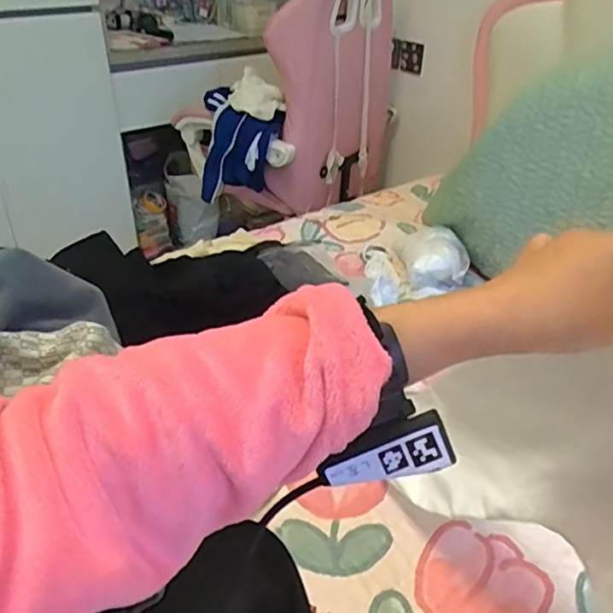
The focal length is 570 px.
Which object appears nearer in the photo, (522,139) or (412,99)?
(522,139)

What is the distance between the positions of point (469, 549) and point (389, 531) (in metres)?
0.094

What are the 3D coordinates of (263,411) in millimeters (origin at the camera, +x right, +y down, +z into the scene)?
(-20, 48, 263)

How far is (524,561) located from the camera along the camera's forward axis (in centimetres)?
67.0

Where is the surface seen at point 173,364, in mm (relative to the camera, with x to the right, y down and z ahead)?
(-62, 27, 270)

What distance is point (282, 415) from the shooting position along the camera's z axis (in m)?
0.267

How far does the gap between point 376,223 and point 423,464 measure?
1.046 metres

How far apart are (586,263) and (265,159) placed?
1372 millimetres

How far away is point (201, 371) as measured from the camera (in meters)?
0.267

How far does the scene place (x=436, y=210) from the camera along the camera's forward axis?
114.1 centimetres

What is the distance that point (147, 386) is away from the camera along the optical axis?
25.7 centimetres

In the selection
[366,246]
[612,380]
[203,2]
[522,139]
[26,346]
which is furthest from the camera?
[203,2]

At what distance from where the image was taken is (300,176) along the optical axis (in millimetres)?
1663

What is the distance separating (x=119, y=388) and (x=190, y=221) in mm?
2060

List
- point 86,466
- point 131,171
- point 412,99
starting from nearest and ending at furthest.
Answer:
point 86,466 → point 412,99 → point 131,171

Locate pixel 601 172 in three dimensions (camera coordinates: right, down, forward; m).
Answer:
(0.454, -0.206, 0.885)

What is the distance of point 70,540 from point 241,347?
10.7 cm

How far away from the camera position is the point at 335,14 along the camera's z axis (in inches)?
57.07

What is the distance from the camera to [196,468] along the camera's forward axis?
0.858 ft

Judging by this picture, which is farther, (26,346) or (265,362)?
(26,346)

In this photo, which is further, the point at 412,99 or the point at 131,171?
the point at 131,171

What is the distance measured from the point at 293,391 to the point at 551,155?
821 mm

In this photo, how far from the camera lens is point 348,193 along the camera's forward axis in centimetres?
178.1
